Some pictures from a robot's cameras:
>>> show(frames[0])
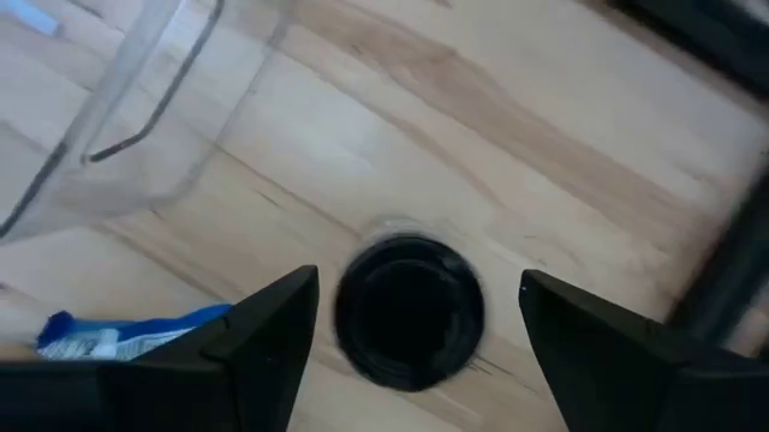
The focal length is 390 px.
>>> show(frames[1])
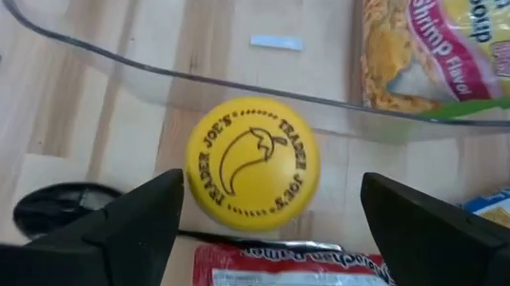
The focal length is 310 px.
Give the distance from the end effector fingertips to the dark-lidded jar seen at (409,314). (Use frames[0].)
0.3 inches
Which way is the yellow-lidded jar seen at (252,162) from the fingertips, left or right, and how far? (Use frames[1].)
Left: 0.3 inches
